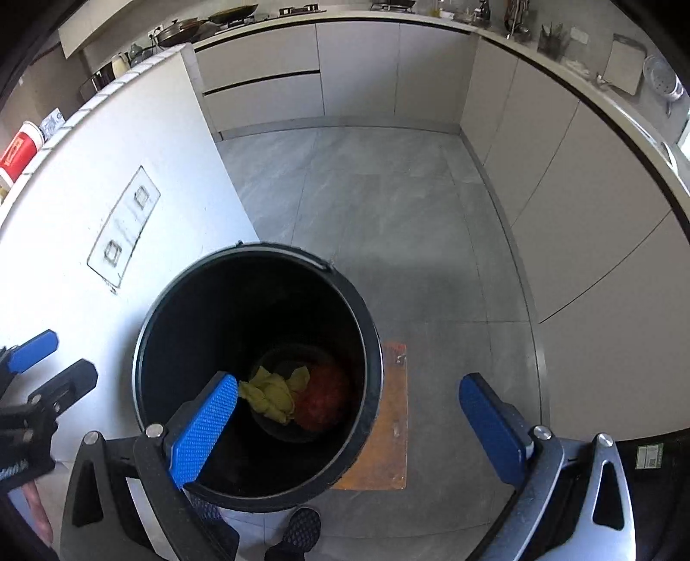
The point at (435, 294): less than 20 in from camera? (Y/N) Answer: N
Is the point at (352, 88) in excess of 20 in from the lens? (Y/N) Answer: Y
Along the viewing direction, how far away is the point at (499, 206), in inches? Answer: About 41.2 in.
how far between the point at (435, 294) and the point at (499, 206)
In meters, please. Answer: Approximately 0.580 m.
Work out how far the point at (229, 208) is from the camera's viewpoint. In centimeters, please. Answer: 62.5 cm or so.
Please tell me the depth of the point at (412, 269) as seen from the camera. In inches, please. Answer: Depth: 39.1 in.
